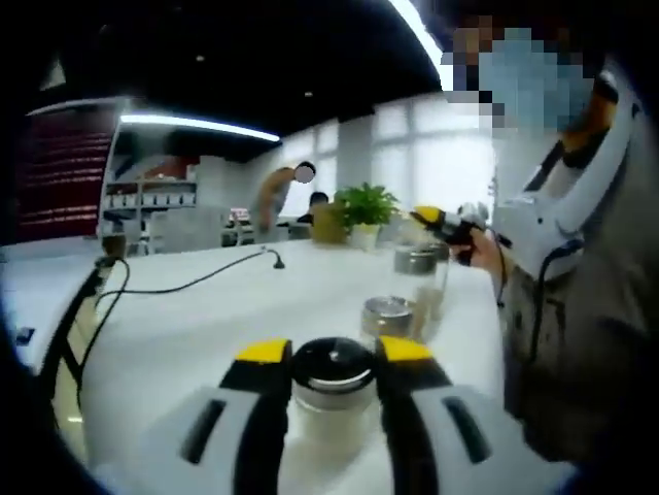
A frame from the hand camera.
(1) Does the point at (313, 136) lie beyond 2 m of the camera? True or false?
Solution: True.
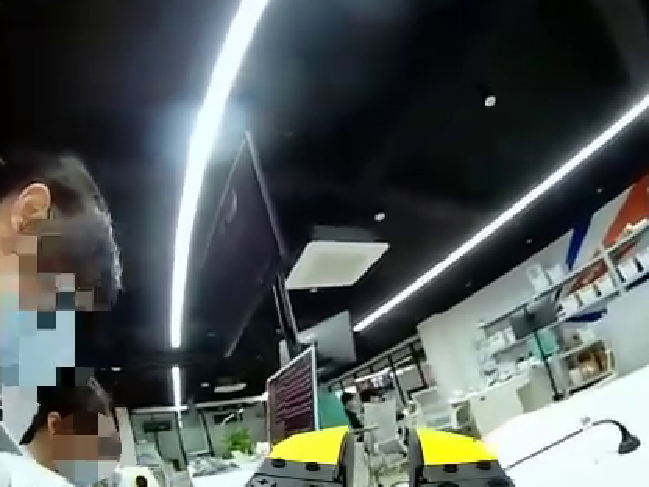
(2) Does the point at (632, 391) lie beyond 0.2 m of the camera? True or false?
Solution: True.
